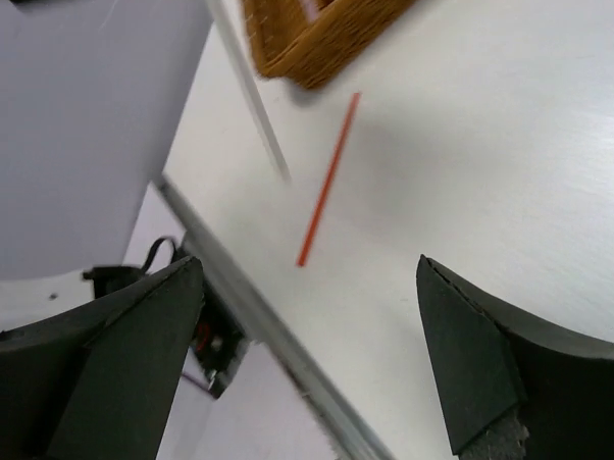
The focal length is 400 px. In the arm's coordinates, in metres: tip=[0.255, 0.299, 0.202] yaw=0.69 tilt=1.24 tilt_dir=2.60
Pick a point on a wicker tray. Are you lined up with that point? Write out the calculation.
Wicker tray: pixel (307, 52)
Where the gripper would land if it went straight down: (505, 285)
Gap right in the picture ≈ -0.143 m
Gap up in the picture ≈ 0.223 m
Picture right, in the arm's axes = (cos(yaw), sin(yaw)) = (cos(0.69), sin(0.69)) = (0.771, 0.637)
Picture up, in the arm's axes = (-sin(yaw), cos(yaw)) = (-0.637, 0.771)
Move = gap right × picture right + gap up × picture up = -0.143 × (0.771, 0.637) + 0.223 × (-0.637, 0.771) = (-0.252, 0.081) m
Target = tip + move = (0.255, 0.299) + (-0.252, 0.081) = (0.003, 0.380) m
Length of the move = √((-0.252)² + 0.081²) = 0.265 m
Lined up (within 0.02 m)? 0.265 ≥ 0.02, so no
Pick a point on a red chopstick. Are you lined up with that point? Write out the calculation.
Red chopstick: pixel (313, 225)
Where the gripper would land if it went straight down: (505, 285)
Gap right in the picture ≈ -0.192 m
Gap up in the picture ≈ 0.069 m
Picture right, in the arm's axes = (cos(yaw), sin(yaw)) = (cos(0.69), sin(0.69)) = (0.771, 0.637)
Picture up, in the arm's axes = (-sin(yaw), cos(yaw)) = (-0.637, 0.771)
Move = gap right × picture right + gap up × picture up = -0.192 × (0.771, 0.637) + 0.069 × (-0.637, 0.771) = (-0.192, -0.069) m
Target = tip + move = (0.255, 0.299) + (-0.192, -0.069) = (0.063, 0.230) m
Length of the move = √((-0.192)² + (-0.069)²) = 0.204 m
Lined up (within 0.02 m)? 0.204 ≥ 0.02, so no
